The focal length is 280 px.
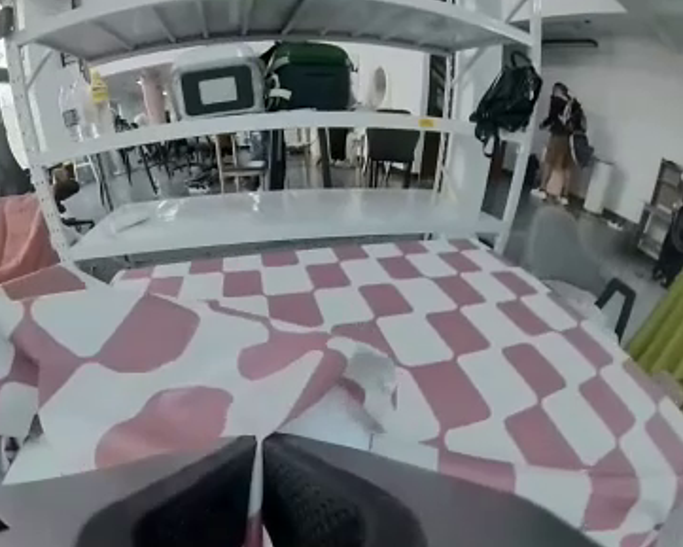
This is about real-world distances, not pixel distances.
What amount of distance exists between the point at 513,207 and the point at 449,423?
1.410m

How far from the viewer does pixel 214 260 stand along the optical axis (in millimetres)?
518

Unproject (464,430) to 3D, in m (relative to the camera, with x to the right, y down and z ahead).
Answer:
(0.126, 0.148, 0.258)

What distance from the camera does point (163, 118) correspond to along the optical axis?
1073 millimetres

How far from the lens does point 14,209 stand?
0.948m

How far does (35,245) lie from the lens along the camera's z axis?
86.8cm

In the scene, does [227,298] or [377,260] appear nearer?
[227,298]

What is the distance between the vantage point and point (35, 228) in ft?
2.882

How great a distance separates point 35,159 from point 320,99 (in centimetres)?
101.4

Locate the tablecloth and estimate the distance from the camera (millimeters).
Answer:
[419,326], 395 millimeters

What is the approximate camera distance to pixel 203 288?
0.427m

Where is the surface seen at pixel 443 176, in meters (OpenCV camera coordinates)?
(0.669, -0.613, 1.836)

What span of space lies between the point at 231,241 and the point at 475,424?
3.087 feet

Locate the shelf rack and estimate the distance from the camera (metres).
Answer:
[267,118], 0.835 metres

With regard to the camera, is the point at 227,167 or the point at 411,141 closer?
the point at 227,167

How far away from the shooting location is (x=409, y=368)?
1.068 feet

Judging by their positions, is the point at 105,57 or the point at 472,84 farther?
the point at 472,84

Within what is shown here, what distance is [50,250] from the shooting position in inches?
38.78

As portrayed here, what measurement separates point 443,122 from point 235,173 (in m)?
1.453
